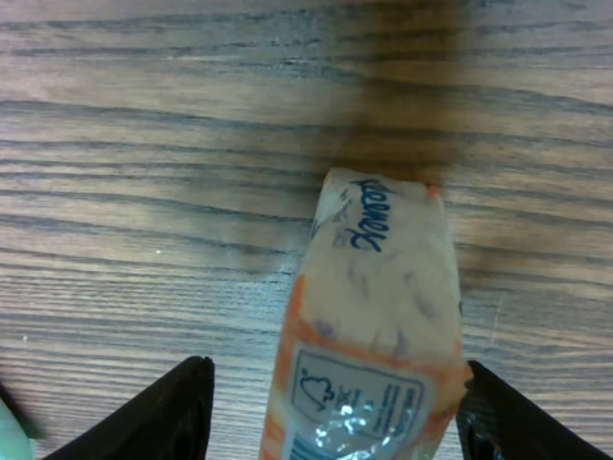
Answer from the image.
From the wrist camera's point of view, how high or low is the packet at (370, 372) relative to the gripper's aim (millimetres)? A rough figure will do. Format: JSON Positive means up.
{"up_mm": 23}
What's the left-right separation from the fingertips to the packet at (370, 372) (millimetres)? A rough figure will do. Format: JSON Count right as positive.
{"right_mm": 6}
